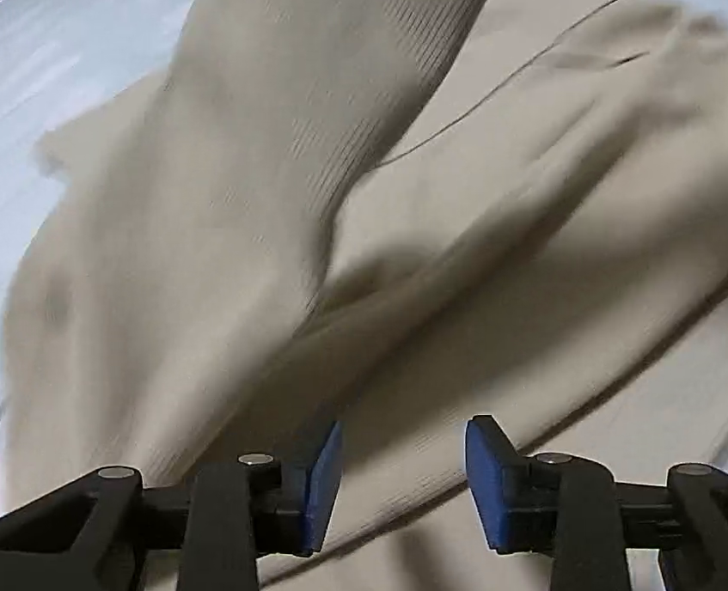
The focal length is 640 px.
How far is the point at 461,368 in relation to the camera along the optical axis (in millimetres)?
224

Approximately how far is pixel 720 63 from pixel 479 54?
13.7cm

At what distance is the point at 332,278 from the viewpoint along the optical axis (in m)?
0.26

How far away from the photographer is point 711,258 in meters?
0.22

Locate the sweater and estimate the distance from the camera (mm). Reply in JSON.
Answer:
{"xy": [575, 188], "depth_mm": 253}

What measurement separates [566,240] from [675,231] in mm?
44

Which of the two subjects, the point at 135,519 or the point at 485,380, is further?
the point at 485,380

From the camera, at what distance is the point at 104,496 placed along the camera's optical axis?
0.09 metres

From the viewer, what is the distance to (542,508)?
9.5 cm

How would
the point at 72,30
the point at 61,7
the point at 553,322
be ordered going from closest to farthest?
the point at 553,322, the point at 72,30, the point at 61,7

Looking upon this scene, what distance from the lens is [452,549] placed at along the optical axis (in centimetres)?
18.4

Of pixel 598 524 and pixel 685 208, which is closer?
pixel 598 524

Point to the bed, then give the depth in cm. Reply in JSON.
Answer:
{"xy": [59, 33], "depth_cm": 73.7}

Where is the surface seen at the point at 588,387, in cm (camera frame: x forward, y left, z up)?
(20.2, -7.3, -3.1)

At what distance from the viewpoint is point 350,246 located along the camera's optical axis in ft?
0.89

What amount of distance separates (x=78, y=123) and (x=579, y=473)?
1.584ft

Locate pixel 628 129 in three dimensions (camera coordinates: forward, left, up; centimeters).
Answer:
(25.8, -11.4, 7.3)

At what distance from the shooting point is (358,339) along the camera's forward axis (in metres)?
0.23

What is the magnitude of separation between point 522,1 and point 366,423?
296mm
